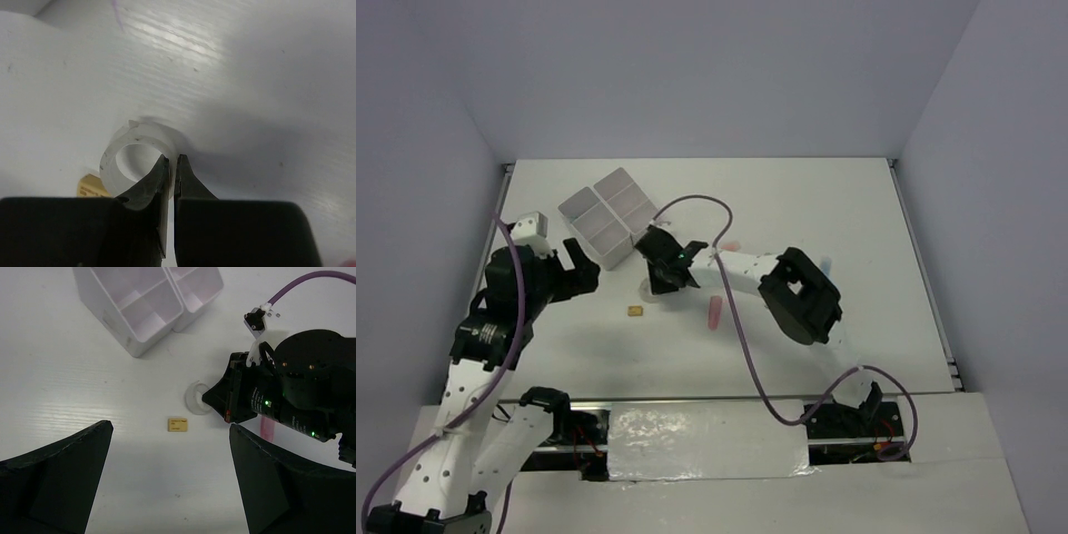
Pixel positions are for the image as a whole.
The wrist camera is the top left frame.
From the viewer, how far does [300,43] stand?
0.112 m

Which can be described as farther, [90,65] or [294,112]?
[90,65]

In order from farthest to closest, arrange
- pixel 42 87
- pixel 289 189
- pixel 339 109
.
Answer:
pixel 42 87 > pixel 289 189 > pixel 339 109

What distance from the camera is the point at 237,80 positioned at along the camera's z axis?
125mm

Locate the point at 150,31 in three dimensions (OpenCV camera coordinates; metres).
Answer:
(-0.019, -0.059, 0.128)

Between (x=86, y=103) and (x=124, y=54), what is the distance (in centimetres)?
4.6

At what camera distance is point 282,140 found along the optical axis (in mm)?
130

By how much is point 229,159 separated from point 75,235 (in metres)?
0.120

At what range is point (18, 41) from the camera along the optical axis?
0.497 feet

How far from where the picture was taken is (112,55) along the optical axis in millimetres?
138

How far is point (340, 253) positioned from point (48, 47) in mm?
240

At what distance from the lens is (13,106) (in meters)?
0.171

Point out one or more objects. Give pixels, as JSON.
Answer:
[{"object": "clear tape ring", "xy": [120, 161]}]

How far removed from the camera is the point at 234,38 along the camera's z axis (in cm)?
11.9

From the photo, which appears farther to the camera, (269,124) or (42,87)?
(42,87)

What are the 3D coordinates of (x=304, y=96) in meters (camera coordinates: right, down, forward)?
(0.067, -0.020, 0.119)

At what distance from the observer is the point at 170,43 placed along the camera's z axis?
128mm

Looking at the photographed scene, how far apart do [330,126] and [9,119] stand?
0.231 m
